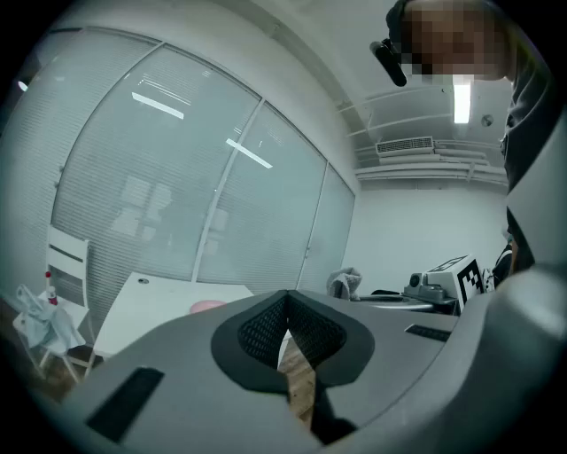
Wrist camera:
- The point at (361, 206) or the point at (365, 261), farther from camera?
- the point at (361, 206)
- The point at (330, 235) or the point at (175, 314), farther from camera?
- the point at (330, 235)
- The point at (372, 139) or the point at (192, 259), farther from camera?
- the point at (372, 139)
- distance the point at (274, 235) and the point at (361, 206)
No need to be exact.
- approximately 1.9 meters
- At what distance from the camera does the point at (274, 235) appear? No need to be exact.
- approximately 1.2 meters
